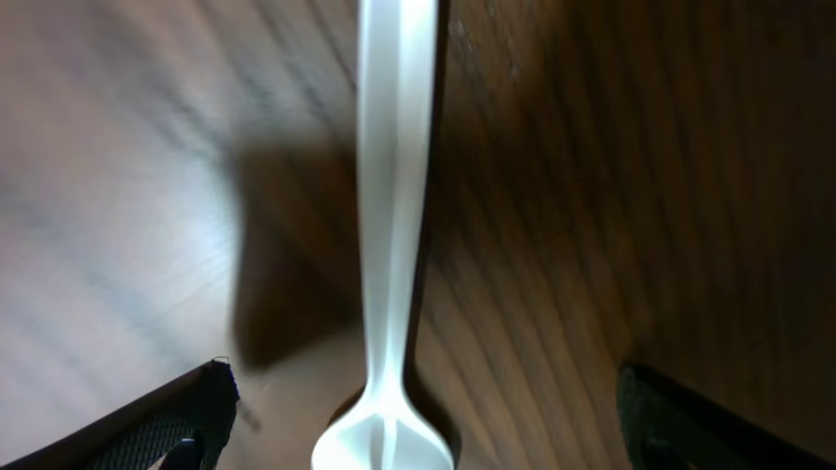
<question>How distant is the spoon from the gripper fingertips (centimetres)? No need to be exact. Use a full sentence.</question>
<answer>The distance separating the spoon from the fingertips is 2 centimetres.</answer>
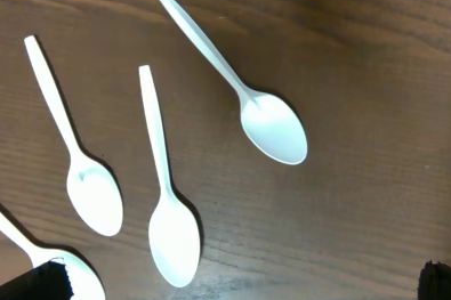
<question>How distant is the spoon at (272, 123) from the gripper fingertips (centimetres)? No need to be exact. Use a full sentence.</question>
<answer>The distance separating the spoon at (272, 123) from the fingertips is 19 centimetres.</answer>
